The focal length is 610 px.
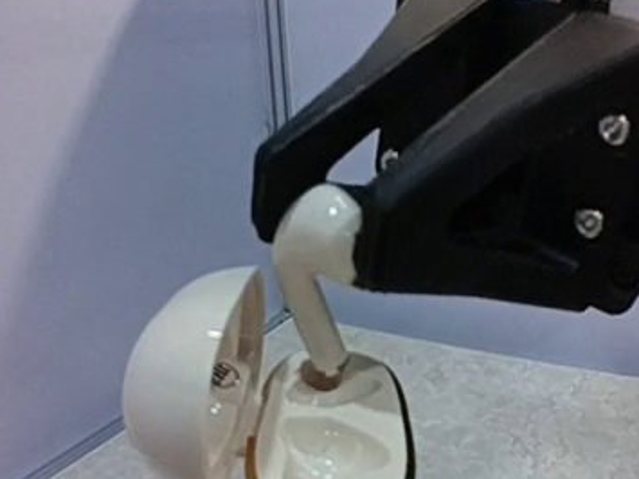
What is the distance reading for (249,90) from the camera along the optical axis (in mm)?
971

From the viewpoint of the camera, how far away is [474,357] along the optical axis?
2.866 feet

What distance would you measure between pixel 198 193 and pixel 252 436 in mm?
835

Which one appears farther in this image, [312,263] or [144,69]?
[144,69]

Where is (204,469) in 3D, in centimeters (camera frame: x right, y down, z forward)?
(-1.5, 2.9, 7.3)

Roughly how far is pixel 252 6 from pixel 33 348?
0.625 meters

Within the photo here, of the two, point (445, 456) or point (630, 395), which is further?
point (630, 395)

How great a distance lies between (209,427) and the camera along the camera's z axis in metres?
0.075

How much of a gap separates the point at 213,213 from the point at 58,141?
0.996 ft

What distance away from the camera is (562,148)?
0.116 meters

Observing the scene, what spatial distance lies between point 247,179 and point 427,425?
0.488 m

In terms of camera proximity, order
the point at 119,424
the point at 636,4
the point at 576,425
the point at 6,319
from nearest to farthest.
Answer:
the point at 636,4
the point at 6,319
the point at 576,425
the point at 119,424

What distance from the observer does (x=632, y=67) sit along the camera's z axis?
102 mm

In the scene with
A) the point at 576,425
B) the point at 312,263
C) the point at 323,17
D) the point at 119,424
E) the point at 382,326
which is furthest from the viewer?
the point at 382,326

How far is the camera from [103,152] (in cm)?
73.1

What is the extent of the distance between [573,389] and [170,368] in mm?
795

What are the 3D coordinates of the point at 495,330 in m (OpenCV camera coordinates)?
(0.277, 0.144, 0.933)

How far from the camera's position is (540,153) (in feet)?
0.385

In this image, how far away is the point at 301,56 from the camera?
985 millimetres

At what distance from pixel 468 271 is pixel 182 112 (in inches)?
31.40

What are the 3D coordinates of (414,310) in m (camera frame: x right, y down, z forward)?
(0.156, 0.117, 0.993)

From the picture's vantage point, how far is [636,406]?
702mm

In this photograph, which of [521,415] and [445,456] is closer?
[445,456]
